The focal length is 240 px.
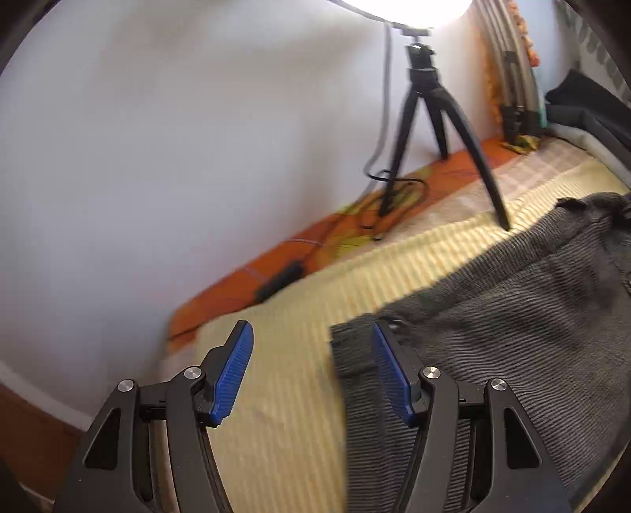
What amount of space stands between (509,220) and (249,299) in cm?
30.7

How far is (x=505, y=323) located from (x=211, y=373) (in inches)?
6.53

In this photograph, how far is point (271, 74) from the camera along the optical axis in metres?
0.18

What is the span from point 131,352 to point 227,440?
35.5cm

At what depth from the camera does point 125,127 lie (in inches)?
6.14

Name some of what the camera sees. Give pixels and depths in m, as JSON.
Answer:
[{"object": "pants", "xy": [513, 316], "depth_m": 0.112}]

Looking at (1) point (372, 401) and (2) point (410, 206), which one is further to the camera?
(2) point (410, 206)

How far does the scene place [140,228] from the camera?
23.7cm

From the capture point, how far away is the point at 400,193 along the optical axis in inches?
11.16

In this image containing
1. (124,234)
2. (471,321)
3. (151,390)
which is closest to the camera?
(151,390)

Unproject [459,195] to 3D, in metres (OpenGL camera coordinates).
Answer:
(0.176, 0.078, -0.237)

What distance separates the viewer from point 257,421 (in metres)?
0.18

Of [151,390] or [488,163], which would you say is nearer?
[151,390]

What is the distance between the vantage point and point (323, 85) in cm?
20.2

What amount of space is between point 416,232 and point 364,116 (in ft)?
0.47

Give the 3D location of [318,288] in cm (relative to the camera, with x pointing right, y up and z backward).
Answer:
(0.8, -2.6, -24.3)

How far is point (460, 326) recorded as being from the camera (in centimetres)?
13.2

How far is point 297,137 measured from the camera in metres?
0.24
